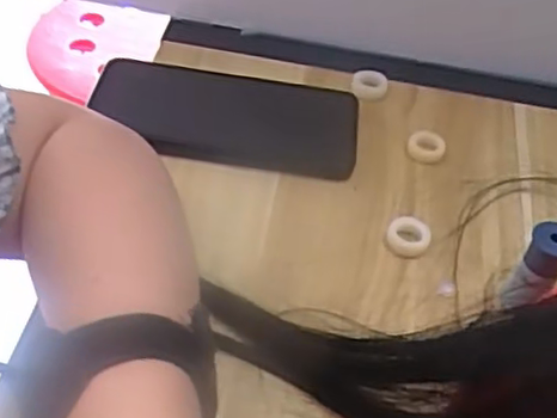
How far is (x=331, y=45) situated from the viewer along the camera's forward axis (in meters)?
0.54

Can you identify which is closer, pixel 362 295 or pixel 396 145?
pixel 362 295

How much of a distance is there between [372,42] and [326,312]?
23.7 cm

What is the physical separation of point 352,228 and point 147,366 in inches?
8.01

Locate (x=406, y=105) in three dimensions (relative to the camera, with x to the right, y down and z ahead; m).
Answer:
(0.085, -0.068, 0.501)

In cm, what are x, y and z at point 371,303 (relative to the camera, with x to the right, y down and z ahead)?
(4.7, 4.8, 38.1)

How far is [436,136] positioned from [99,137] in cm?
21.8

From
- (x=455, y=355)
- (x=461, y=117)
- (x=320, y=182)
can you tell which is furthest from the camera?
(x=461, y=117)

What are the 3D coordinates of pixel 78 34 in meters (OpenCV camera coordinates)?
(-0.288, -0.251, 1.087)

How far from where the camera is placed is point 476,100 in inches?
20.20

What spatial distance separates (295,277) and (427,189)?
10.6 centimetres

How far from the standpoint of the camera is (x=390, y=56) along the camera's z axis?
1.762ft

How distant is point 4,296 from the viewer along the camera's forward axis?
0.47 metres

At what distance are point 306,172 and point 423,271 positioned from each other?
0.09m

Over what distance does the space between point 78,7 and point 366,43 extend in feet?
2.15

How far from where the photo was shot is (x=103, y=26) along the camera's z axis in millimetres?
1067

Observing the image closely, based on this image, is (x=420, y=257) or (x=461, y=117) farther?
(x=461, y=117)

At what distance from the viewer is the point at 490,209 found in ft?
1.43

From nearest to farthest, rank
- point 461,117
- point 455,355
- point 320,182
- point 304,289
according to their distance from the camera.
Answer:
point 455,355 < point 304,289 < point 320,182 < point 461,117

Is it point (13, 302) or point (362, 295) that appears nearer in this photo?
point (362, 295)

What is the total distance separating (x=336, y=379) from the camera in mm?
327

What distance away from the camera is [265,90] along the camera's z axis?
0.49 m

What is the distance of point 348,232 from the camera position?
16.26 inches
